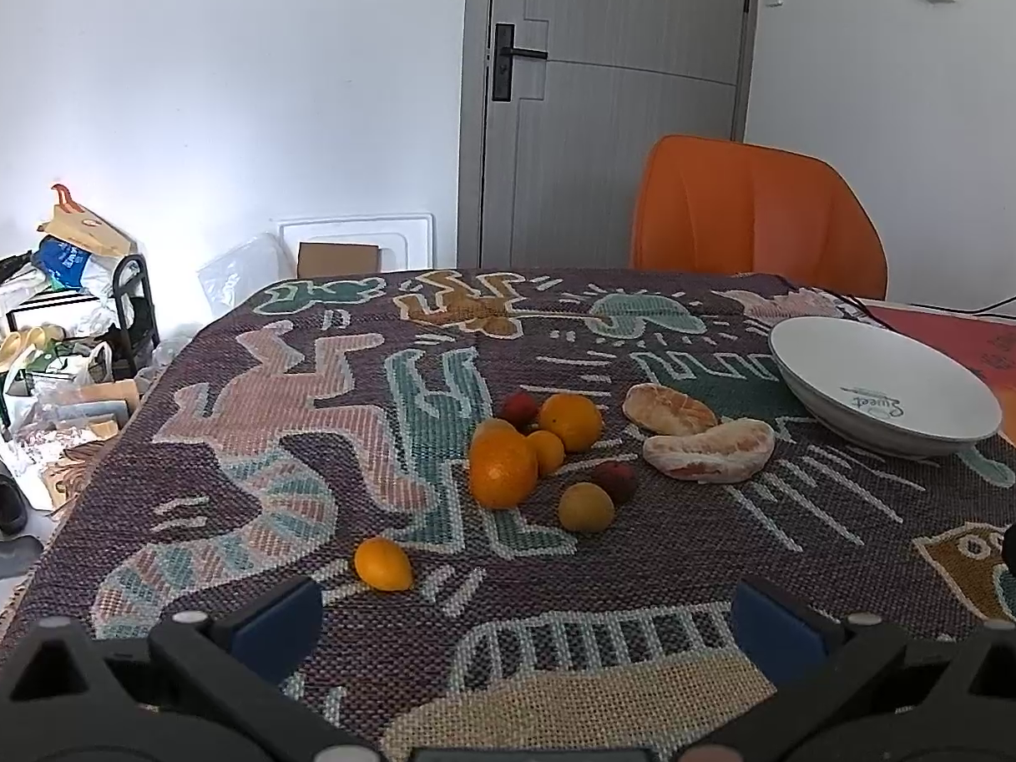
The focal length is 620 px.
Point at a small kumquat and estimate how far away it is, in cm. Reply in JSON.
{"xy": [383, 565], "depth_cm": 26.0}
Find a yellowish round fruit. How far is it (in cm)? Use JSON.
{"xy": [585, 507], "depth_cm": 30.2}
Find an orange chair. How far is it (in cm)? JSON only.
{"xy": [755, 219], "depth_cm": 94.1}
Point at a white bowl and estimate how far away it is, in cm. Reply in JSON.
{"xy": [884, 386], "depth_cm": 46.7}
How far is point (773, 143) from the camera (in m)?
1.571
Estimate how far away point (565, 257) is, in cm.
186.1
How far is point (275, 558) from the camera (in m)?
0.271
